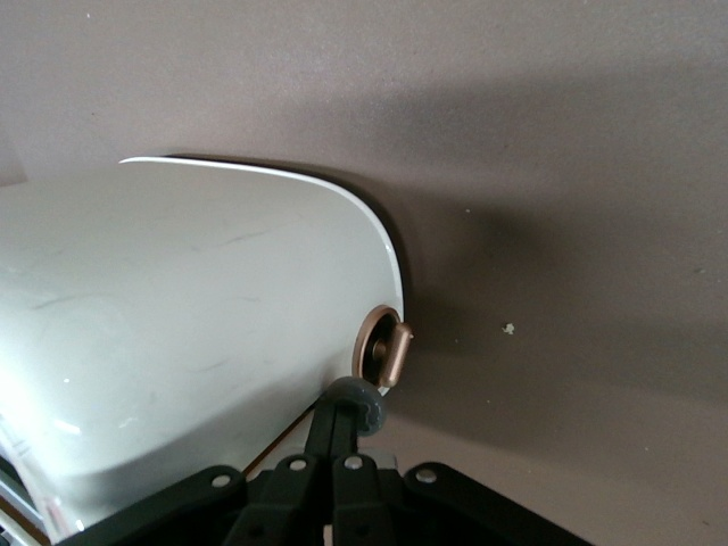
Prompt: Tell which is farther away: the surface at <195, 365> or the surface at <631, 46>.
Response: the surface at <631, 46>

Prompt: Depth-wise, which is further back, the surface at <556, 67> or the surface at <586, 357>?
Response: the surface at <586, 357>

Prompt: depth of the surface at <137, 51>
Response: approx. 26.4 cm

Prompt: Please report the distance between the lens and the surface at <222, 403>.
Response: approx. 12.7 cm

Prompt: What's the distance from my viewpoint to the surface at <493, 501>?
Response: approx. 9.4 cm

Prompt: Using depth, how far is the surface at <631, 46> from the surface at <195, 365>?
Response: approx. 17.2 cm

